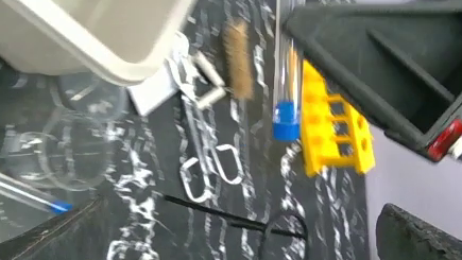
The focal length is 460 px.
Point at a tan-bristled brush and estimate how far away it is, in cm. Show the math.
Location: (237, 27)
Edge pixels: (234, 20), (242, 100)
Span in the image = √((242 − 234)² + (100 − 20)²) = 80 px
Actual span ≈ 9.6 cm
Depth = focal length × actual span / span in the image = 460 × 9.6 / 80 = 55.2 cm
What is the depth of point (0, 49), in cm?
33.9
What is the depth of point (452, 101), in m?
0.197
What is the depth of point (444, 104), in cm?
20.0
